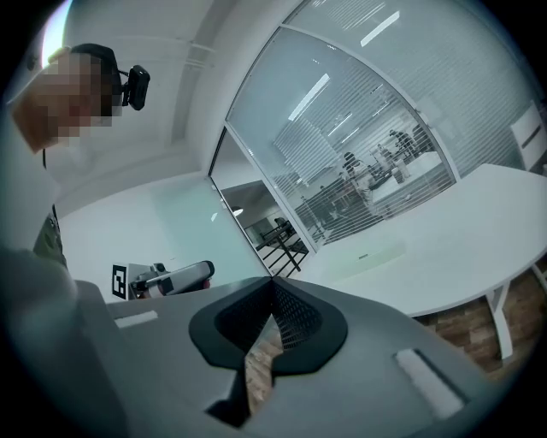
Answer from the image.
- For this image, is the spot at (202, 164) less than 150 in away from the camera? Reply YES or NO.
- YES
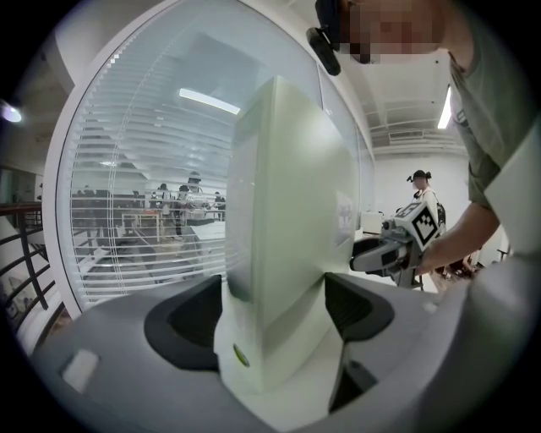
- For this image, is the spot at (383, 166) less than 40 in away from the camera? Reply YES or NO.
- NO
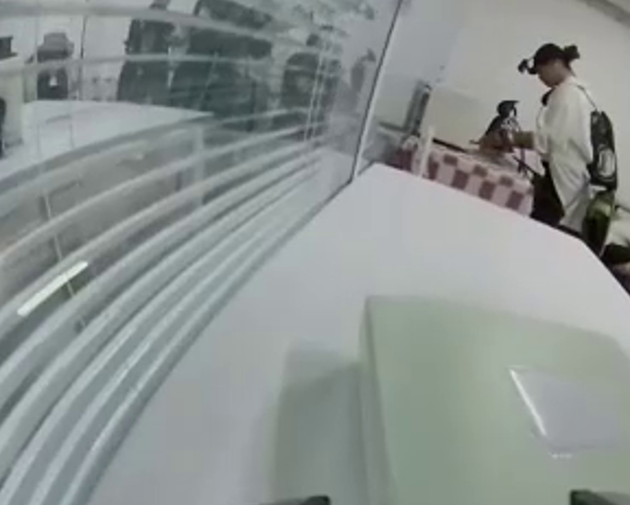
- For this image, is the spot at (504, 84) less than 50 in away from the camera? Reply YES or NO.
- NO
